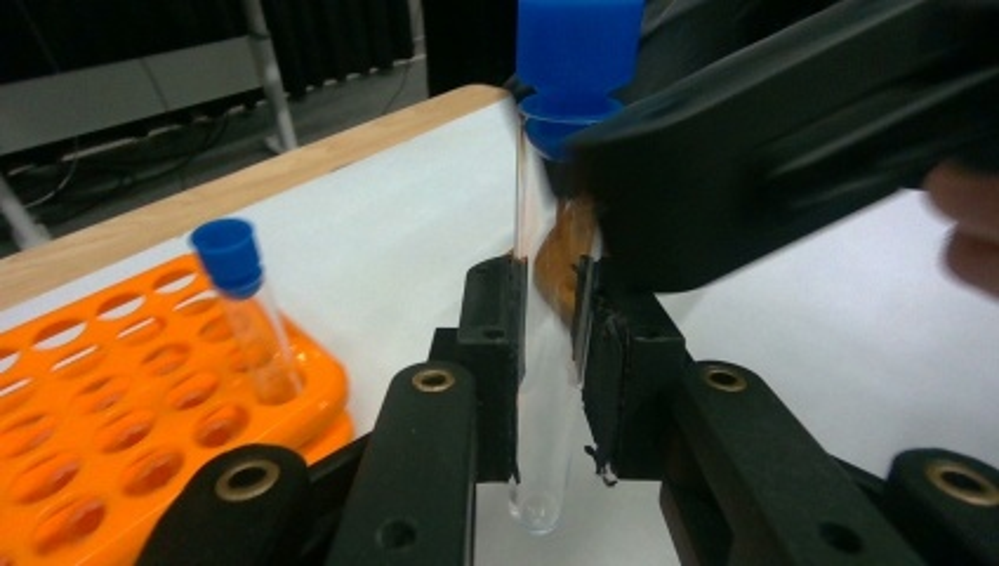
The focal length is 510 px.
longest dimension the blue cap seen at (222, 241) 23 mm
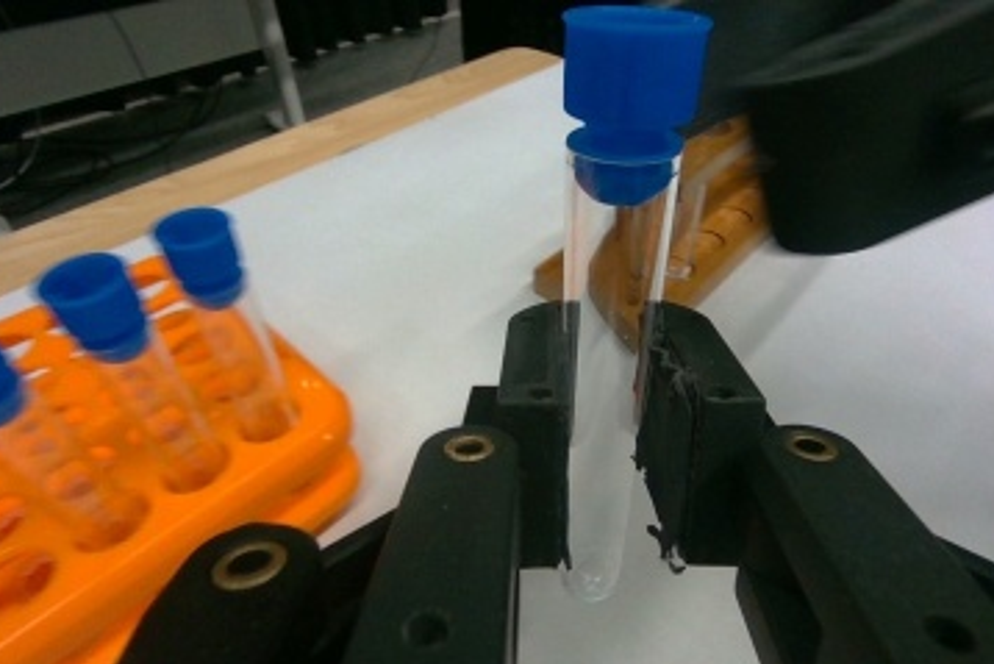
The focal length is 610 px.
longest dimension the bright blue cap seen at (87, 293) 23 mm
